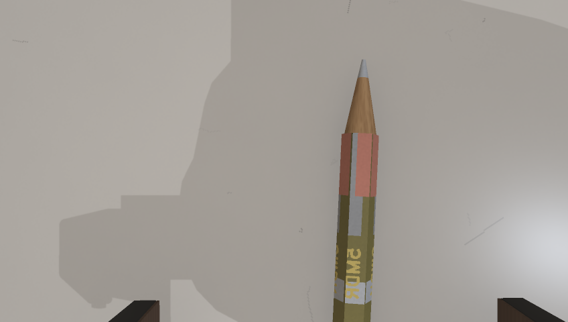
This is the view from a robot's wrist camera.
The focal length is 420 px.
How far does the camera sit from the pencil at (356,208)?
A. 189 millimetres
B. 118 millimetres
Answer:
B
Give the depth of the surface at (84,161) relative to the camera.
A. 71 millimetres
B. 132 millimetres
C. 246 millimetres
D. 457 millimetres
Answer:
B
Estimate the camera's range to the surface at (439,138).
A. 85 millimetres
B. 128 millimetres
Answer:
B
